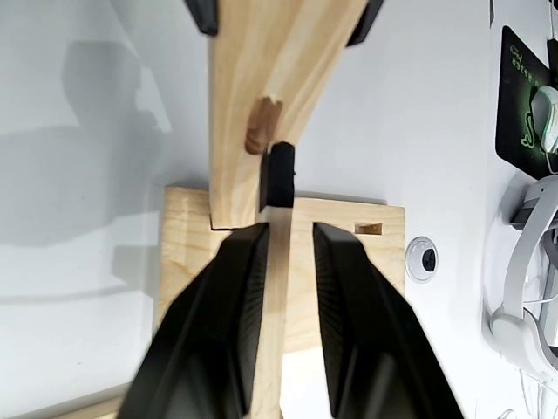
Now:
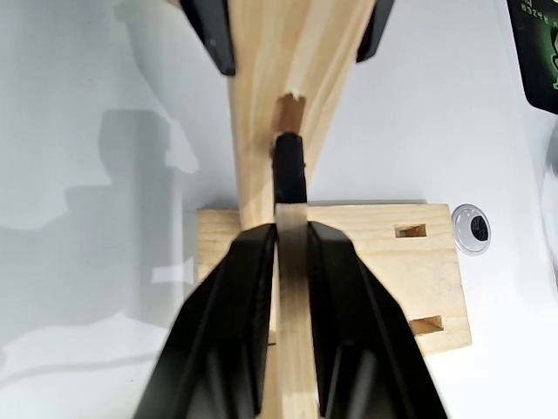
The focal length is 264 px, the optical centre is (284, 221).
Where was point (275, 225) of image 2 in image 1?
on the gripper
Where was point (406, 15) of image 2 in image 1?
[410, 43]
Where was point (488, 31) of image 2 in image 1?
[478, 77]
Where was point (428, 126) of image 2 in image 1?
[406, 156]
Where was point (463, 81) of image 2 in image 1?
[445, 120]
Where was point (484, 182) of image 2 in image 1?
[442, 218]
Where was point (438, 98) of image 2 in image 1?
[421, 131]
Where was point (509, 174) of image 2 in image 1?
[464, 214]
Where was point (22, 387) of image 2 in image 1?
out of view
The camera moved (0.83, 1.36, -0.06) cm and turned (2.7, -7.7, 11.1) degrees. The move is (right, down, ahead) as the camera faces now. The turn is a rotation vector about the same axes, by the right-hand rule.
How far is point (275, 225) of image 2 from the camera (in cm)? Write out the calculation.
Match in image 1: it moves with the camera, so can't triangulate
Estimated depth ≈ 10.0 cm
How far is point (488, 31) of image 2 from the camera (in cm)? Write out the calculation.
Match in image 1: (478, 77)
Lens distortion: small
Corrected for the turn = (478, 77) rotated by (-2.7, 7.7, -11.1) degrees = (497, 38)
Parallax in x = 497 - 488 = 9 px, too small to triangulate
Estimated depth ≈ 36.6 cm
